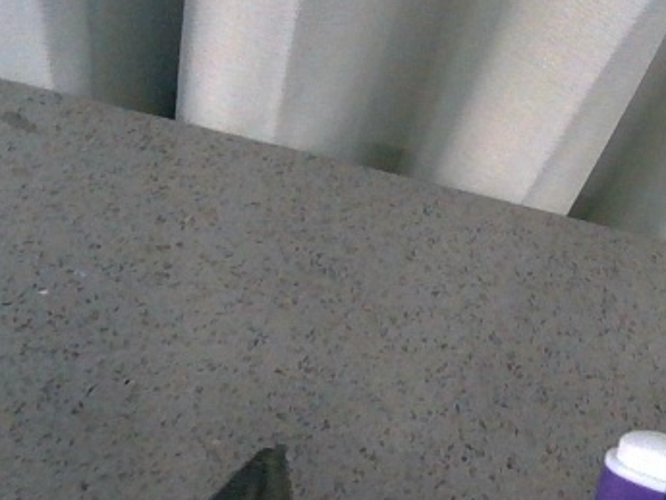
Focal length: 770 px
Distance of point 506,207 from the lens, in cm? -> Point 506,207 sits about 37.7 cm away.
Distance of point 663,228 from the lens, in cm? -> Point 663,228 sits about 39.7 cm away.
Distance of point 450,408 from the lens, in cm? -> Point 450,408 sits about 27.1 cm away.
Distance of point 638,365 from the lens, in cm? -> Point 638,365 sits about 31.4 cm away.
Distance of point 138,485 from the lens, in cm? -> Point 138,485 sits about 22.2 cm away.
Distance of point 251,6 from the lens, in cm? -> Point 251,6 sits about 31.4 cm away.
